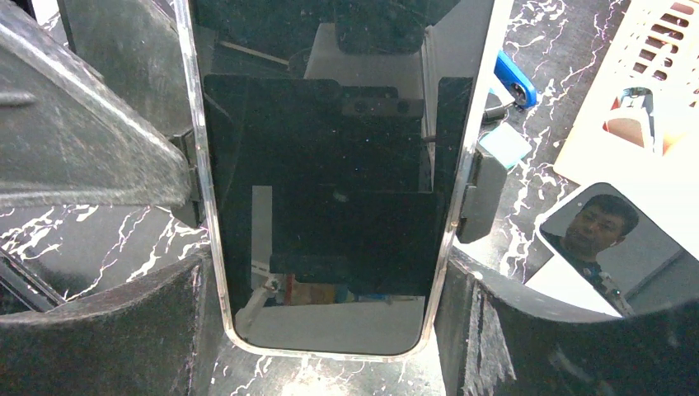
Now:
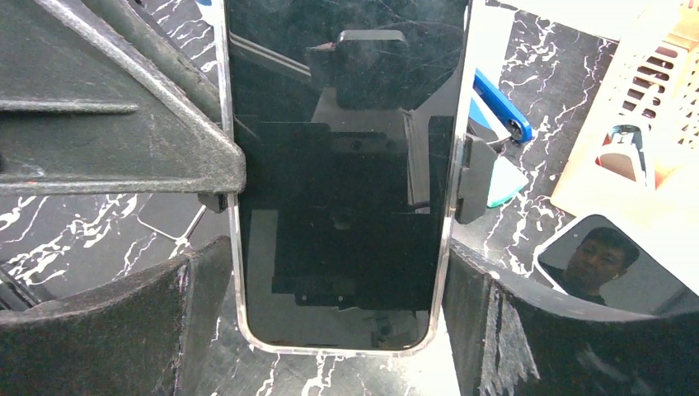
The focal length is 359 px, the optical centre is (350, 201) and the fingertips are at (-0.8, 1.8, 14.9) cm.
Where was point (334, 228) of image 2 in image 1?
[334, 202]
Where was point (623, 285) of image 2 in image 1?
[620, 251]
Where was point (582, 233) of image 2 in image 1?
[585, 201]
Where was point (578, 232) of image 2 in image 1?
[582, 200]
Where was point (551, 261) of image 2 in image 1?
[552, 229]
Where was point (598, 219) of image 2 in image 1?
[603, 187]
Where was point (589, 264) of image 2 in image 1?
[589, 231]
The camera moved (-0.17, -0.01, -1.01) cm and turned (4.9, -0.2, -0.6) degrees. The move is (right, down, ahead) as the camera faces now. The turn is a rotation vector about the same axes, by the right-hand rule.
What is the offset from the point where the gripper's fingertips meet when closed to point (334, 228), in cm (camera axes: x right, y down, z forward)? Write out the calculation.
Match in image 1: (334, 202)
Lens distortion: small
Corrected for the turn = (334, 202) rotated by (-4.9, 0.2, 0.6) degrees = (335, 233)
Disparity in y = 233 - 228 = 5 px, too small to triangulate
Depth by eye ≈ 11.8 cm
Right of the camera = (x - centre x) × depth / focal length = (334 - 350) × 11.8 / 359 = -0.5 cm
Down from the camera = (y - centre y) × depth / focal length = (228 - 201) × 11.8 / 359 = 0.9 cm
From the fingertips = (right, down, depth) - fingertips = (-0.5, 0.9, 11.8) - (-0.8, 1.8, 14.9) = (0.3, -0.9, -3.1) cm
Between the fingers? no
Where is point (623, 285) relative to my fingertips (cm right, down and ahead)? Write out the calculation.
Match in image 1: (620, 251)
Lens distortion: small
Corrected for the turn = (620, 251) rotated by (-4.9, 0.2, 0.6) degrees = (626, 286)
Disparity in x = 626 - 623 = 3 px, too small to triangulate
Depth by eye ≈ 27.9 cm
Right of the camera ≈ 21.6 cm
Down from the camera ≈ 6.6 cm
From the fingertips = (right, down, depth) - fingertips = (21.6, 6.6, 27.9) - (-0.8, 1.8, 14.9) = (22.4, 4.8, 13.0) cm
Between the fingers? no
